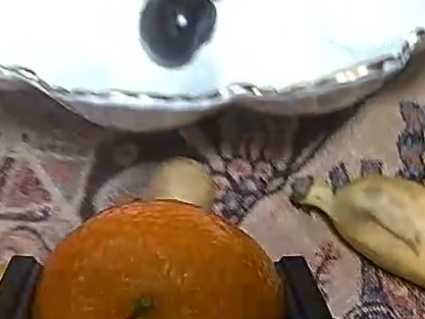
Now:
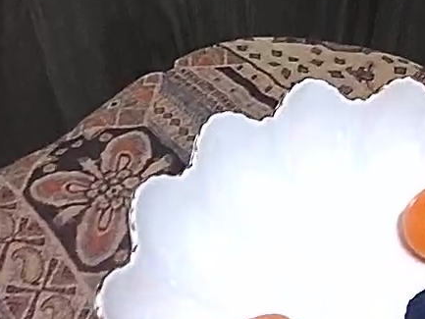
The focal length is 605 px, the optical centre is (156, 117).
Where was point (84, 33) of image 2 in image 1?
out of view
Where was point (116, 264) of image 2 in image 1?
out of view
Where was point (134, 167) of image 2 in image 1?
out of view
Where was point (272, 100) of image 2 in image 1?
out of view
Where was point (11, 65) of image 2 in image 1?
out of view
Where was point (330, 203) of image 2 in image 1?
out of view
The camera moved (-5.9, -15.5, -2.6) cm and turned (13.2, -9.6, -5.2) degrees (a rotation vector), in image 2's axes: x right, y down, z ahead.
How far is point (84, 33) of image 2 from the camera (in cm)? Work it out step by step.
Match in image 1: out of view, so can't triangulate
Depth ≈ 46.2 cm
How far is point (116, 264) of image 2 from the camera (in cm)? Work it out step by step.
Match in image 1: out of view, so can't triangulate
Depth ≈ 36.1 cm
